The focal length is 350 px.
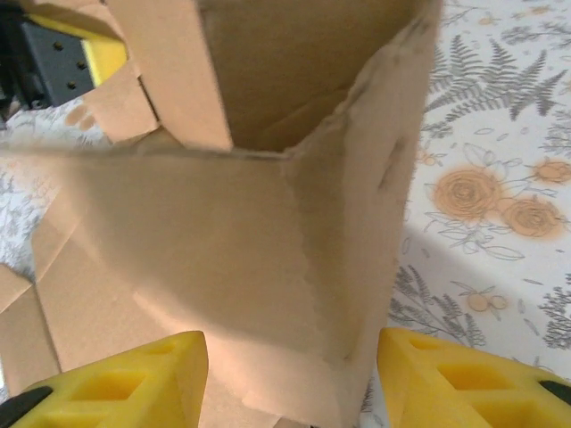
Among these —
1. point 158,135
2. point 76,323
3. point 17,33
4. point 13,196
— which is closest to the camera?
point 17,33

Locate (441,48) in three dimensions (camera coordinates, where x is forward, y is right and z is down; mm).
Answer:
(322, 143, -154)

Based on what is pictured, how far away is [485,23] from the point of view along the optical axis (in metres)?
0.318

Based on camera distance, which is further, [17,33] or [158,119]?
[158,119]

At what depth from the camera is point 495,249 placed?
0.220 m

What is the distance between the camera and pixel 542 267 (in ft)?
0.679

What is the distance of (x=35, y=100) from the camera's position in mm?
263

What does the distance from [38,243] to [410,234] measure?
0.370 metres

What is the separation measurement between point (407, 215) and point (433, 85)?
0.431 feet

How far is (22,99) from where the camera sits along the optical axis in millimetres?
254

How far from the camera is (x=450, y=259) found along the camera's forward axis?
0.227 meters

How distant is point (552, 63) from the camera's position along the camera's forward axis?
0.273m

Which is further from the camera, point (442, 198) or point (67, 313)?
point (67, 313)

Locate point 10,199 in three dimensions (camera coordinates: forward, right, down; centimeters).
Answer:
(43.7, -35.3, -1.8)

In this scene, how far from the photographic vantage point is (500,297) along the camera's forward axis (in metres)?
0.207

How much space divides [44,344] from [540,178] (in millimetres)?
409

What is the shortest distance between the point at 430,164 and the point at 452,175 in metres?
0.019

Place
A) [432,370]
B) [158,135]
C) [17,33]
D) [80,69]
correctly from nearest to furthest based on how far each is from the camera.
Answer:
[432,370] → [17,33] → [80,69] → [158,135]

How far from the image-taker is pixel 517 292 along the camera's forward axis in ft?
0.672

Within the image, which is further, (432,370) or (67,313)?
(67,313)

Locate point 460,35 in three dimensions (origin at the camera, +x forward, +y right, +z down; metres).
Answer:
(0.321, 0.161, -0.166)

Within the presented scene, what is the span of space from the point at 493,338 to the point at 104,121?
331mm

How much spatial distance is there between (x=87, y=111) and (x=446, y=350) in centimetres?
52.4
